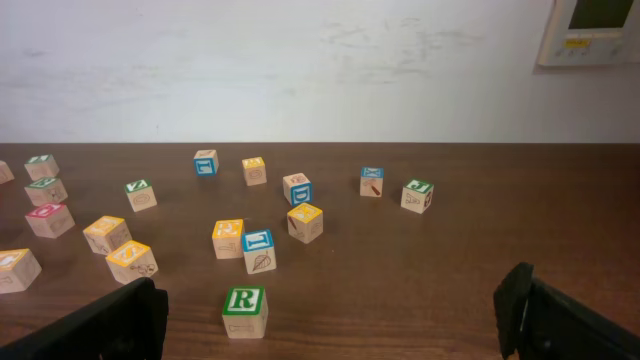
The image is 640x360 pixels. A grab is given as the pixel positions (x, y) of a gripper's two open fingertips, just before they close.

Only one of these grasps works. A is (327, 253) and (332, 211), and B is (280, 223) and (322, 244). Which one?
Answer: B

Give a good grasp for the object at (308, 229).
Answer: [[280, 244], [329, 217]]

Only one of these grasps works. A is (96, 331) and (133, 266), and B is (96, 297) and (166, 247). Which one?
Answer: B

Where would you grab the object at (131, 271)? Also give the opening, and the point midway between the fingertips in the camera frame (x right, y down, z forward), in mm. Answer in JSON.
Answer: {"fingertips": [[100, 297], [165, 247]], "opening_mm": 77, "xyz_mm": [-188, 95, 333]}

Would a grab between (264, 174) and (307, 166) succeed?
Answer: No

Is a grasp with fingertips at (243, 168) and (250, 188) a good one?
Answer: Yes

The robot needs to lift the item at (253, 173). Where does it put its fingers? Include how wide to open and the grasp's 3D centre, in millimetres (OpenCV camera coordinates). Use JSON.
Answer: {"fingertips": [[232, 182], [278, 173]], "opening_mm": 72, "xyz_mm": [-95, -2, 500]}

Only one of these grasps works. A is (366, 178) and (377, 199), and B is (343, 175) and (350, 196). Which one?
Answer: A

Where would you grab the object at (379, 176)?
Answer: [[346, 192], [396, 185]]

